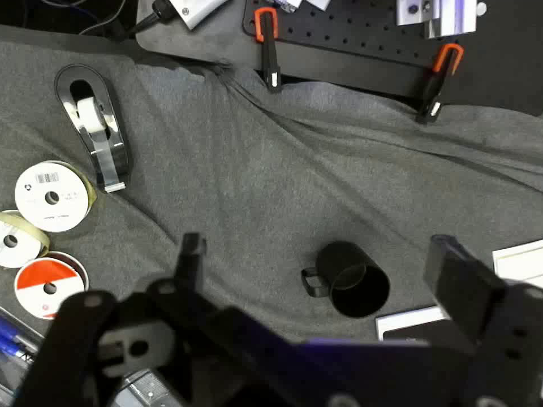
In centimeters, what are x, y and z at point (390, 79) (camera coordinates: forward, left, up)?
(58.7, -16.3, 17.1)

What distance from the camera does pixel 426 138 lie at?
0.611 m

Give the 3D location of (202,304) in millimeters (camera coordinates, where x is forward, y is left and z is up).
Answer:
(107, 18, -26)

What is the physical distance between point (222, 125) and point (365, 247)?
0.956ft

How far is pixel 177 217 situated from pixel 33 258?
0.715ft

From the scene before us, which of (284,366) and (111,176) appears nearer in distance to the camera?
(284,366)

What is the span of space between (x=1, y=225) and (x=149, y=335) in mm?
580

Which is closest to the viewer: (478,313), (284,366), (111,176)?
(284,366)

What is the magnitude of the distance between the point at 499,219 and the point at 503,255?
6.4 centimetres

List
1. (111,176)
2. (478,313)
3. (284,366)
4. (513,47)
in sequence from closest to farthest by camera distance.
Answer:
(284,366)
(478,313)
(111,176)
(513,47)

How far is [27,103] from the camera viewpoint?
21.60 inches

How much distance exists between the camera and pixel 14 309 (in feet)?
2.052

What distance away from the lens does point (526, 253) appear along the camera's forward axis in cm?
69.9

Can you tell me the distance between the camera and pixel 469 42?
0.590 meters

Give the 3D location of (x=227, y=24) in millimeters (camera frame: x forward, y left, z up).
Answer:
(551, 59, 239)

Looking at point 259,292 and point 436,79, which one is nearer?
point 436,79

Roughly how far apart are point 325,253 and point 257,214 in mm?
122

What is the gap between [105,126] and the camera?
520 mm

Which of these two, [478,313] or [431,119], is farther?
[431,119]

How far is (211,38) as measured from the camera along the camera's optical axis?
55.4 cm

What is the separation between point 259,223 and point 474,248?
34.8 centimetres

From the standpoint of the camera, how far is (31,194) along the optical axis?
56.4cm

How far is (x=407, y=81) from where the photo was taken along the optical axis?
0.590 m
